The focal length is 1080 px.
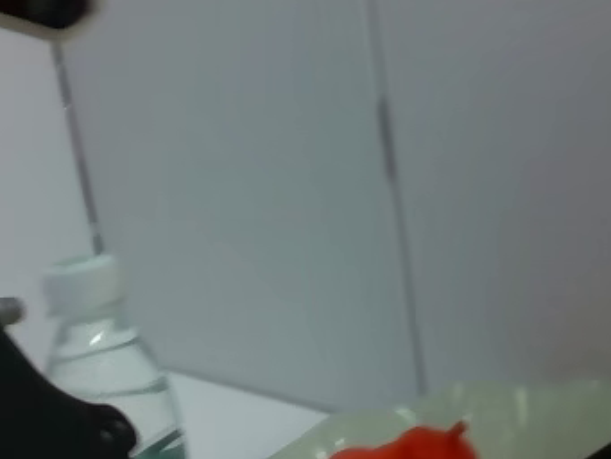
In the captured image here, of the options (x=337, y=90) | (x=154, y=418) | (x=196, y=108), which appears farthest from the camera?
(x=196, y=108)

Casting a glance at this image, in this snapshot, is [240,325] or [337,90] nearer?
[337,90]

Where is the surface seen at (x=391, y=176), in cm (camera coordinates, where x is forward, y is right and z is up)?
(64.0, 5.1, 3.1)

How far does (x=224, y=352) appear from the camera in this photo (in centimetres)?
84.0

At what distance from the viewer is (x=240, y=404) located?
0.803 meters

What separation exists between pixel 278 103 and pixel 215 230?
13.8 cm

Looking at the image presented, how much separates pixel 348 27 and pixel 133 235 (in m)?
0.343

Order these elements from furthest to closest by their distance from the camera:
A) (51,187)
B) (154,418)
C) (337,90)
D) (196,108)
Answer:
1. (51,187)
2. (196,108)
3. (337,90)
4. (154,418)

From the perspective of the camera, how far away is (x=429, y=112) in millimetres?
603

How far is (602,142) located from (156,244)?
0.453 meters

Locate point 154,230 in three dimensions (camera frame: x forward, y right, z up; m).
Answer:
(0.880, -0.122, -0.001)

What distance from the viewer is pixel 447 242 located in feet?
2.022

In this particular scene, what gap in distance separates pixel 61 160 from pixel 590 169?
545 millimetres

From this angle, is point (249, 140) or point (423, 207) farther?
point (249, 140)

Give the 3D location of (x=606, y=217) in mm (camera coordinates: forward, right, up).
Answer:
(526, 145, 5)

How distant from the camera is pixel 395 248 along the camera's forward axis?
2.139ft

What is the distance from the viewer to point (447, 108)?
1.942 ft

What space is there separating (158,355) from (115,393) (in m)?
0.488

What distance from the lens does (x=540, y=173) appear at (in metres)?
0.551

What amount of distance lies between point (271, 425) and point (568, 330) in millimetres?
261

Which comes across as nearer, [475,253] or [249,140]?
[475,253]

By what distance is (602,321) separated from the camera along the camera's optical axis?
54.1 cm

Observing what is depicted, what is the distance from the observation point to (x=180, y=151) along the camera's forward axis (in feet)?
2.688
